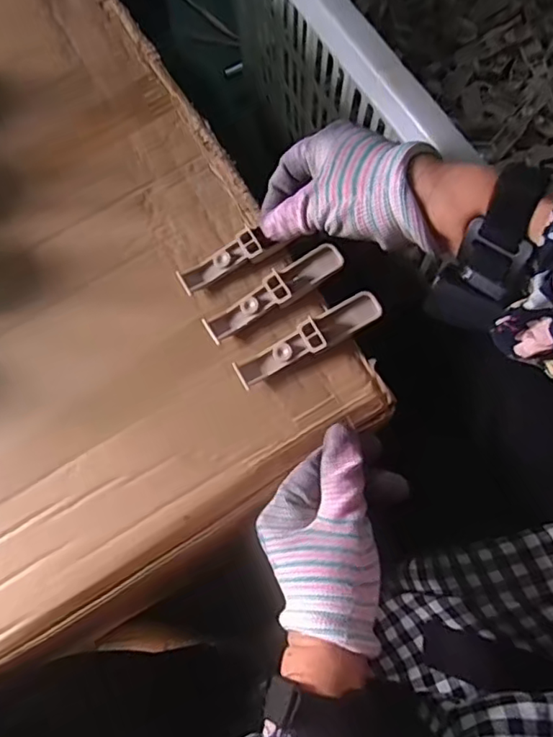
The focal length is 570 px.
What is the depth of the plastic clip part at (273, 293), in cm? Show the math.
Opposite edges: (208, 331), (340, 253)
Real span ≈ 10.1 cm
Span in pixels = √((340 - 208)² + (331 - 253)²) = 153 px
Distance from the camera = focal length · real span / span in pixels = 570 · 10.1 / 153 = 37.6 cm
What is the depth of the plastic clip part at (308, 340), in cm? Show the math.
Opposite edges: (241, 380), (377, 299)
Real span ≈ 10.1 cm
Span in pixels = √((377 - 241)² + (380 - 299)²) = 158 px
Distance from the camera = focal length · real span / span in pixels = 570 · 10.1 / 158 = 36.4 cm
